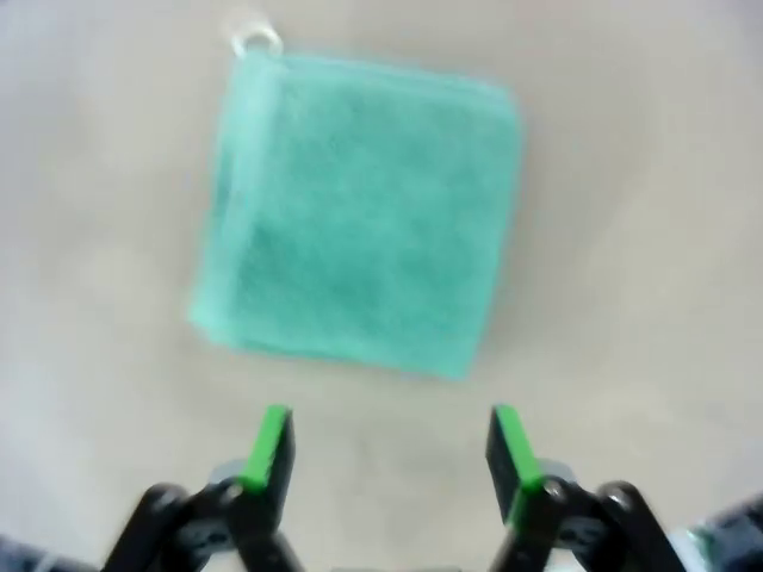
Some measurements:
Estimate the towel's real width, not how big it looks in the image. 183 millimetres.
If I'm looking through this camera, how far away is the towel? 252 millimetres.
